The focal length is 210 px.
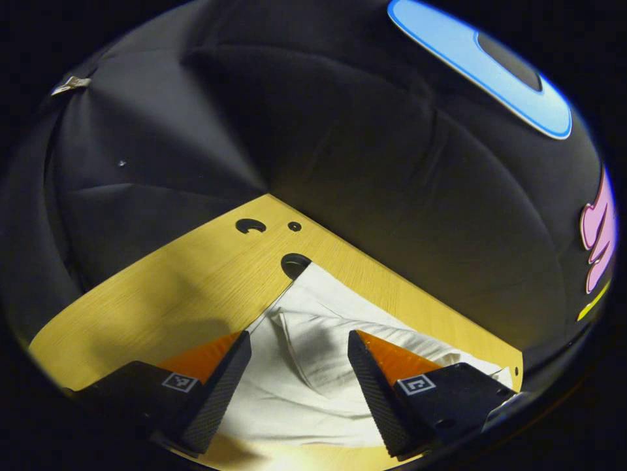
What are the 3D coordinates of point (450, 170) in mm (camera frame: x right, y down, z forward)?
(173, -93, 210)

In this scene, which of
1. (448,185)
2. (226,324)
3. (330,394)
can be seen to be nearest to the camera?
(330,394)

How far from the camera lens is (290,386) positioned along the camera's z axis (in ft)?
0.470

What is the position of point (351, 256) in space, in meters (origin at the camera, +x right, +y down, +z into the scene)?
(0.070, 0.043, 0.377)

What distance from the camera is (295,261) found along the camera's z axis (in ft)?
0.972

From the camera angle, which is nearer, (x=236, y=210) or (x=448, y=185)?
(x=448, y=185)

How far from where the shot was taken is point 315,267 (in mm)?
290

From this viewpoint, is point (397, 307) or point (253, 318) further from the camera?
point (397, 307)

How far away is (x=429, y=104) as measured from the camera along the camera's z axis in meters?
0.163

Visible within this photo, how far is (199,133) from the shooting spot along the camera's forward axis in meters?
0.277

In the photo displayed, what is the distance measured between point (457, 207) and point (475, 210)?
3.0 cm

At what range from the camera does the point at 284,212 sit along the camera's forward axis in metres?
0.391

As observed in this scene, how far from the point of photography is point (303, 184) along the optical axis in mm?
345

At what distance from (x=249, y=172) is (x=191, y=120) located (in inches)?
6.29

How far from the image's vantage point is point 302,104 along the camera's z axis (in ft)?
0.757

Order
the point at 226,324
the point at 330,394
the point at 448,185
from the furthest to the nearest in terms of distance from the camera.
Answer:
the point at 448,185, the point at 226,324, the point at 330,394

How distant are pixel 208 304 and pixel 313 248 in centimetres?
19.8

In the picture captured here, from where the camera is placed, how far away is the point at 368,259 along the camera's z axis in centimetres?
39.3

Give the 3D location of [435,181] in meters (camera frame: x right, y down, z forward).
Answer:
(0.160, -0.080, 0.232)

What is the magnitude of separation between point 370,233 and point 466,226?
0.548 feet

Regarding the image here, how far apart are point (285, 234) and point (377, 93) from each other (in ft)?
0.892

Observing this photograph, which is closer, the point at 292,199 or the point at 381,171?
the point at 381,171
